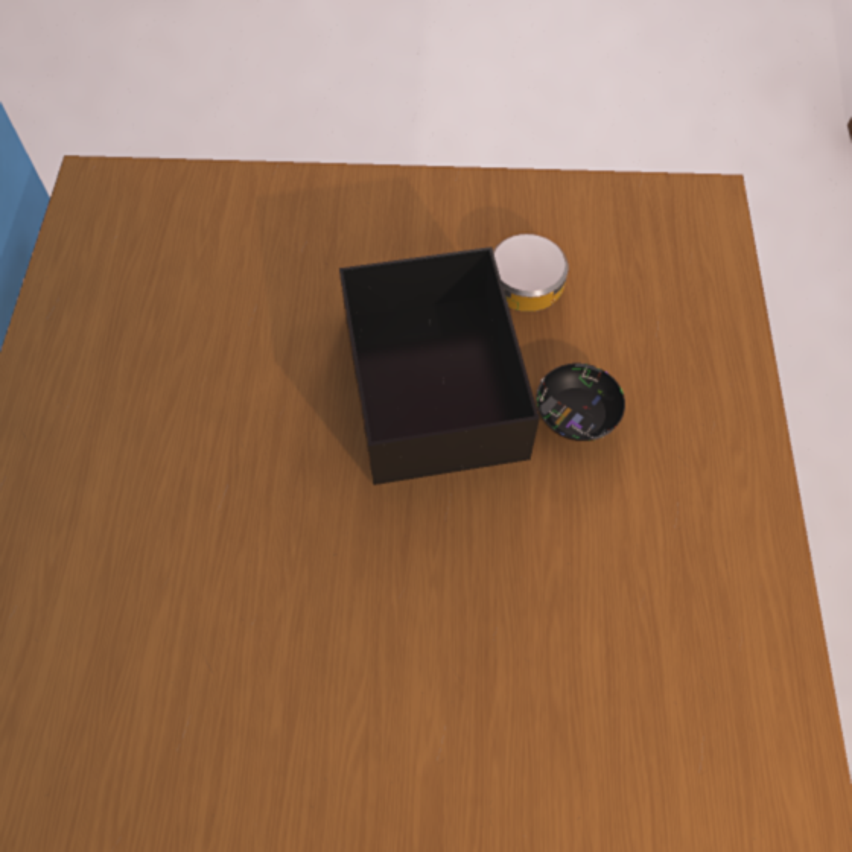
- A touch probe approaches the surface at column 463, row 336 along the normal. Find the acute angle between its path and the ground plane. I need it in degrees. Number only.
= 90
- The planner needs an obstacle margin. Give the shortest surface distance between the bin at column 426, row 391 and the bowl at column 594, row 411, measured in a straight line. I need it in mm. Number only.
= 15
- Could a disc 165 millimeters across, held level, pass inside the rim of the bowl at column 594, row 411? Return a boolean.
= false
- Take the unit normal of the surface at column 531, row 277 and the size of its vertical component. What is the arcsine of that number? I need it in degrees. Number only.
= 90
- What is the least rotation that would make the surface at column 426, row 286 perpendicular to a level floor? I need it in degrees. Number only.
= 0
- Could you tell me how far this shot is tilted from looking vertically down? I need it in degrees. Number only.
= 29
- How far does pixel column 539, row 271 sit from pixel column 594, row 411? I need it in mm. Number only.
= 164
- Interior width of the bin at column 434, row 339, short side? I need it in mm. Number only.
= 150
